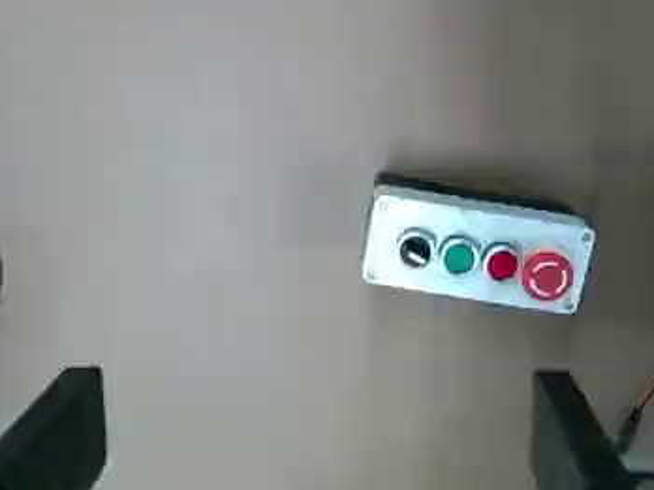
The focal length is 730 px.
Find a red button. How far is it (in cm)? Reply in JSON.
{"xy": [549, 275], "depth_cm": 54.3}
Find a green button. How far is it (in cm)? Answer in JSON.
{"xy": [457, 252], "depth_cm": 54.8}
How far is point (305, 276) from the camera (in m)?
0.633
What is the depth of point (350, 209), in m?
0.620
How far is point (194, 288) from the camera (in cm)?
63.5
